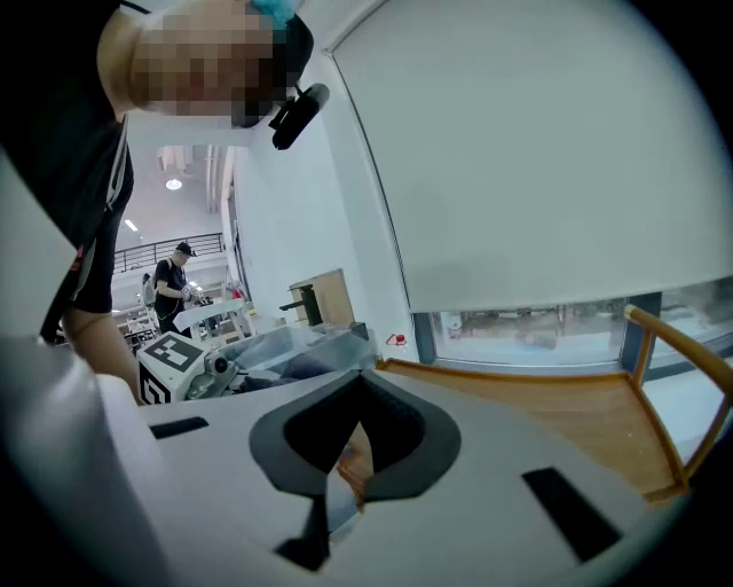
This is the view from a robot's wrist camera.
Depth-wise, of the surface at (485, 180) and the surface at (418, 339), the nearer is the surface at (485, 180).
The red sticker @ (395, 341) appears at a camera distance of 25.3 inches.
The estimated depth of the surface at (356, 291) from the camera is 24.2 inches.
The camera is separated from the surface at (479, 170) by 17.3 inches.
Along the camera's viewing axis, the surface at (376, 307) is 24.5 inches out.
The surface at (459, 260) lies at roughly 22.2 inches from the camera.
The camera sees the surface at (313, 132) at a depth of 24.1 inches.
